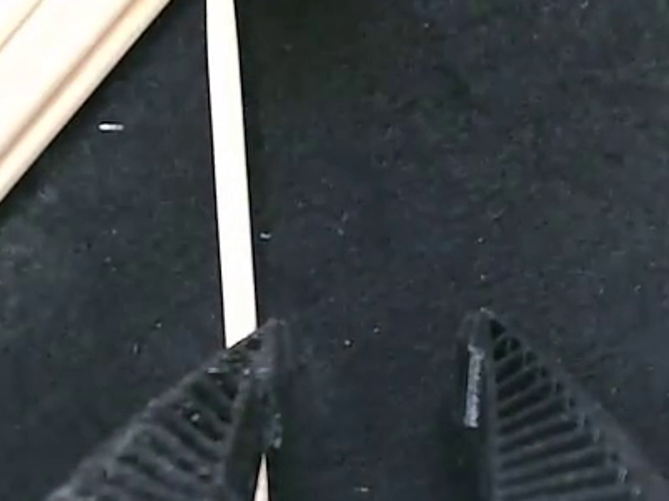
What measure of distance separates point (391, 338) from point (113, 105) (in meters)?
0.068

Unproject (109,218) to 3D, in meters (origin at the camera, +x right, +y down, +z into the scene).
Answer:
(-0.042, -0.006, 0.141)

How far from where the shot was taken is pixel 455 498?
138 millimetres

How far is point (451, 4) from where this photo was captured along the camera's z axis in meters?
0.143

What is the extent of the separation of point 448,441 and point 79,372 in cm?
6.9

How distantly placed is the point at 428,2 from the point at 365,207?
41mm

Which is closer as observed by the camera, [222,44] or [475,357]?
[475,357]

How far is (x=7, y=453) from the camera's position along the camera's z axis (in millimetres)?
140

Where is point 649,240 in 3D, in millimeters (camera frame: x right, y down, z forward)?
(59, -2, 140)

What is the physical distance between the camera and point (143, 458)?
0.318 ft

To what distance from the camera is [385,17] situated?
0.468 ft

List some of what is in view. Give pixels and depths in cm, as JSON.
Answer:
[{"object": "single chopstick", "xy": [223, 142], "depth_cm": 14.2}]

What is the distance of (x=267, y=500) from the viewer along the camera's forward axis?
0.450 ft

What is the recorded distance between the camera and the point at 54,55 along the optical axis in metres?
0.142

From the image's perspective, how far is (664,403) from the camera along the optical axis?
5.44 inches

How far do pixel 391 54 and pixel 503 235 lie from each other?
0.040m

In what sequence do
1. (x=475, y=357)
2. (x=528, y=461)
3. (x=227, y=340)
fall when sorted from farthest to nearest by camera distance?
(x=227, y=340) > (x=475, y=357) > (x=528, y=461)

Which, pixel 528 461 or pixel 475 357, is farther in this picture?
pixel 475 357
